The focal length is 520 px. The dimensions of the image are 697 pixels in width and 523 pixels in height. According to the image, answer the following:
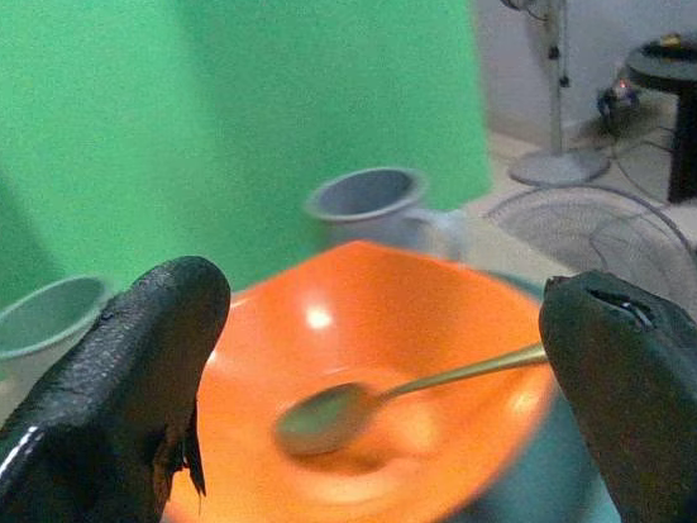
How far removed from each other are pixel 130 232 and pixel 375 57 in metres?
0.240

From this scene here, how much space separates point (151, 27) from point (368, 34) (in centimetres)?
16.3

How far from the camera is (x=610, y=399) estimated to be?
0.079 metres

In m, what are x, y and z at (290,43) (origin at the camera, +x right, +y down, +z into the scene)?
(-0.044, -0.166, 0.389)

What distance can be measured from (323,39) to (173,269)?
35.3 cm

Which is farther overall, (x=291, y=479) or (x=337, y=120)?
(x=337, y=120)

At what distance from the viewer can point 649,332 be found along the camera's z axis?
0.234 feet

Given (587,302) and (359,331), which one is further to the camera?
(359,331)

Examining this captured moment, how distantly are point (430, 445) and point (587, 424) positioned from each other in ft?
0.569

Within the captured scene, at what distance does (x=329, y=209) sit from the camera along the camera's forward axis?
0.397 meters

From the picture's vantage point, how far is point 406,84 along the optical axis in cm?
42.8

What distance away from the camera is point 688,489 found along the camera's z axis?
0.064 metres

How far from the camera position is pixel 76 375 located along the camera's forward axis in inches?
2.43

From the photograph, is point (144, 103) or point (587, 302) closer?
point (587, 302)

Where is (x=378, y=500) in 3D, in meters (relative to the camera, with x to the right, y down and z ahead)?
(0.014, 0.107, 0.233)

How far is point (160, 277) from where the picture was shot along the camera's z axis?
8.3 cm

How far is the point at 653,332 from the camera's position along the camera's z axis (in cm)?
7.1

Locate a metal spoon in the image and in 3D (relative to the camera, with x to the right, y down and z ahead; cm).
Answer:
[328, 421], at (-1.1, 8.3, 27.2)
